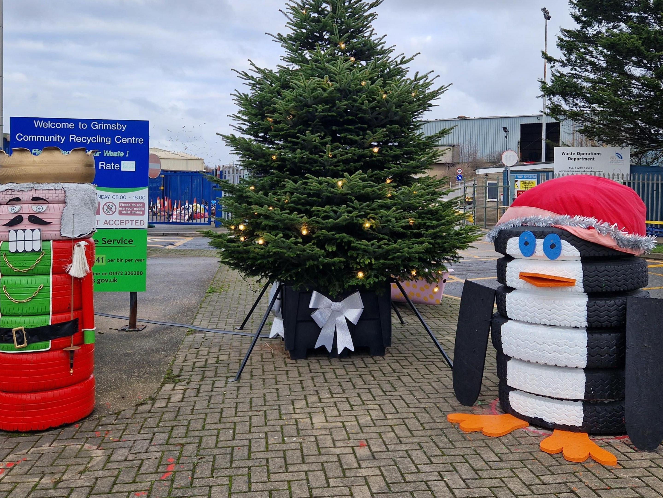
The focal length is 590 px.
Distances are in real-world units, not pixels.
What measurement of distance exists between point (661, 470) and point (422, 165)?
370 cm

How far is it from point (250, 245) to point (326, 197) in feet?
2.91

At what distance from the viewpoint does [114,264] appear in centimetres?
742

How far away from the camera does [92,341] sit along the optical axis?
4.61 m

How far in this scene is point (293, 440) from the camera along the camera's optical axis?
4211 mm

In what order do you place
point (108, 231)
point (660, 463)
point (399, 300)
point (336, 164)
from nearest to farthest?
point (660, 463) < point (336, 164) < point (108, 231) < point (399, 300)

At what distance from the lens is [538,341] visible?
4.21 m

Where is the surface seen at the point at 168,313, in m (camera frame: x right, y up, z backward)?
(-2.38, -0.95, -8.73)

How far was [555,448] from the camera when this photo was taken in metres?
3.98

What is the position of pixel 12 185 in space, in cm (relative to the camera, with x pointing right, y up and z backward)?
(-241, 48, -456)

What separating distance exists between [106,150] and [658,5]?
21407 mm

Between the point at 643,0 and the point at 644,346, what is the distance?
2224cm

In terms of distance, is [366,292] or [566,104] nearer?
[366,292]

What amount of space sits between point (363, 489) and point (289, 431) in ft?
3.33

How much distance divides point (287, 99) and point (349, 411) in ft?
10.4

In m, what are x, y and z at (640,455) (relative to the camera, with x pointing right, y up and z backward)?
(2.11, -1.41, -3.92)

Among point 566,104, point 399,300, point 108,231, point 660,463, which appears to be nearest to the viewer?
point 660,463

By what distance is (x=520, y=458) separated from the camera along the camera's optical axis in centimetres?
391

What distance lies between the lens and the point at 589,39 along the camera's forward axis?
75.9 feet

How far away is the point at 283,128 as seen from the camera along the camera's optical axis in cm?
604

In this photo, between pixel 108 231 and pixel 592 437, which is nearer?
pixel 592 437

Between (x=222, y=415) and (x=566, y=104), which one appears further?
(x=566, y=104)

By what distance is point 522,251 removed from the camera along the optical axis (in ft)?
14.1
